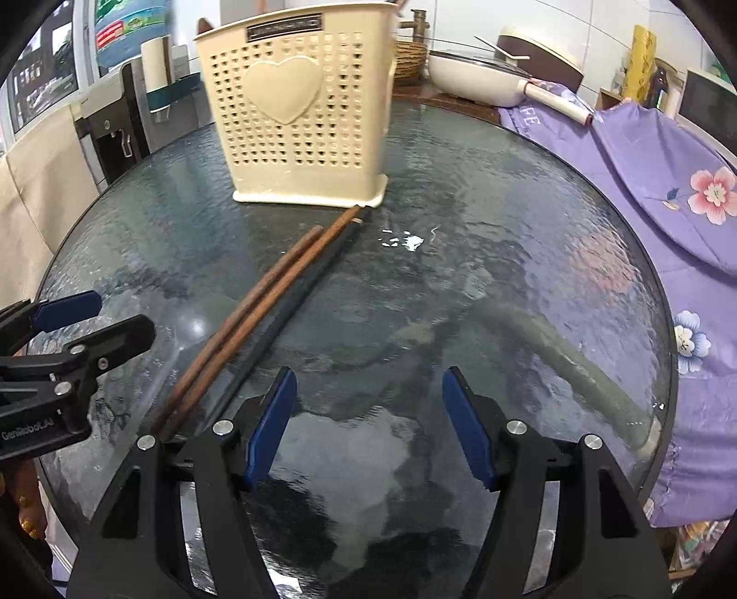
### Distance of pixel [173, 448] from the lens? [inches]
2.5 in.

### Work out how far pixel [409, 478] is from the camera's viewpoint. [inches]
4.0 in.

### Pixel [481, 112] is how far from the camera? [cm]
53.0 cm.

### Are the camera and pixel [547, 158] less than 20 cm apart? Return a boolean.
False

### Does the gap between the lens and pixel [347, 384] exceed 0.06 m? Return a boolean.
True

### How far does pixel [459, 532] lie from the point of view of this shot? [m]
0.083 m.

